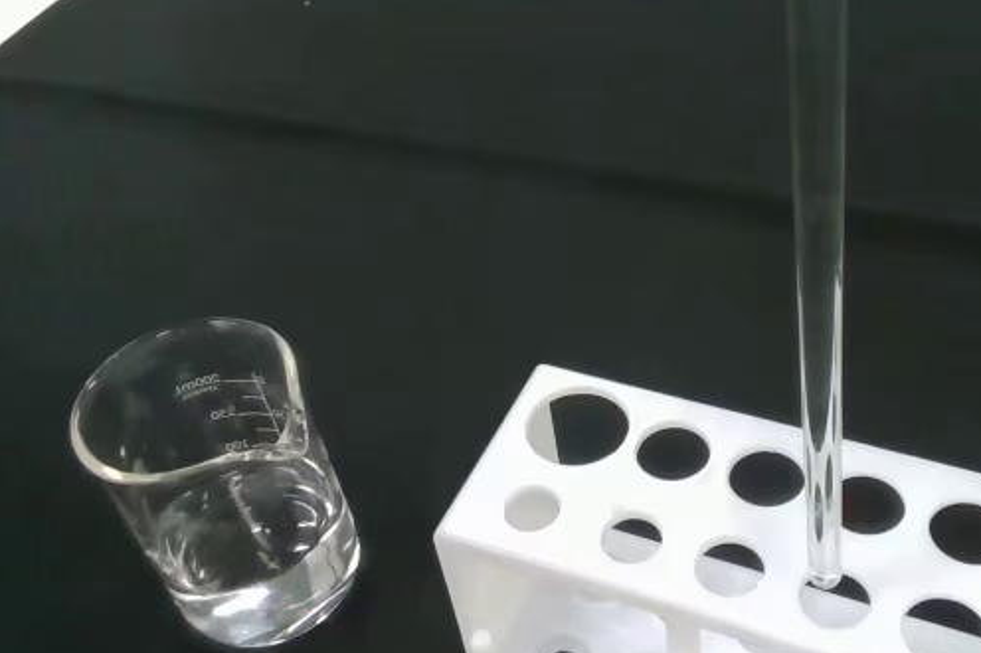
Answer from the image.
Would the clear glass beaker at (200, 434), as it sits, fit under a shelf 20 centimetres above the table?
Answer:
Yes.
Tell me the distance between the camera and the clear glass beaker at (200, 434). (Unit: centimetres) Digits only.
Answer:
42.3
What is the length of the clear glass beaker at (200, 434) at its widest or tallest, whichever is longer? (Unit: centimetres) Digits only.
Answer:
11.4
